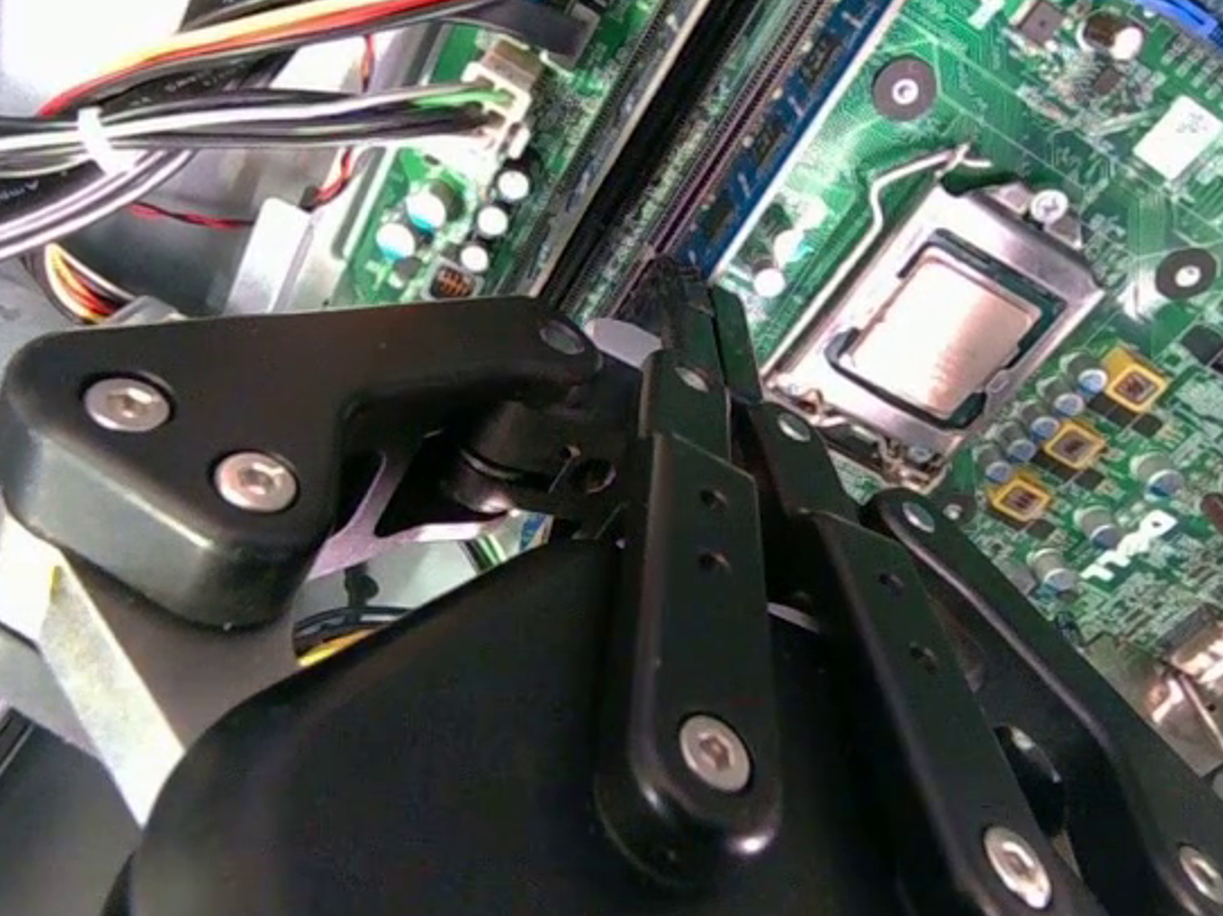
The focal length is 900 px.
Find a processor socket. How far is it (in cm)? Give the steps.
Position in the image: (928, 335)
Edge pixels: (843, 426), (1027, 224)
Apparent size = √((1027 − 843)² + (426 − 224)²) = 273 px
True size ≈ 5.8 cm
Depth = focal length × true size / apparent size = 900 × 5.8 / 273 = 19.1 cm
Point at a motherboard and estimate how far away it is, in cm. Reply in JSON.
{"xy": [998, 154], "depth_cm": 17.6}
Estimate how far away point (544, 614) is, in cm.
8.0
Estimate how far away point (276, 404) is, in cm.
8.3
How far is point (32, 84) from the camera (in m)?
0.194
